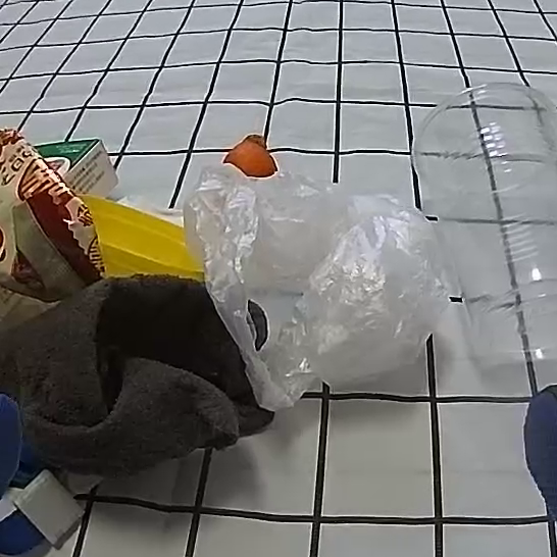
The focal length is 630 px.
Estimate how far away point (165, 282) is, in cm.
18.7
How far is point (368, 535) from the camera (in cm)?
18.1
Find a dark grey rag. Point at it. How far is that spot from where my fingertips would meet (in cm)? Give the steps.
Where the fingertips would meet: at (277, 408), depth ≈ 12.9 cm
Dark grey rag: at (124, 377), depth ≈ 16.8 cm
Ahead = object depth - fingertip depth = 16.8 - 12.9 = 3.9 cm
Right of the fingertips ≈ -4.2 cm
Down from the fingertips ≈ 0.3 cm
Total distance = sqrt(ahead^2 + right^2 + down^2) = sqrt(3.9^2 + (-4.2)^2 + 0.3^2) = 5.7 cm
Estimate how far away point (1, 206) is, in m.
0.203
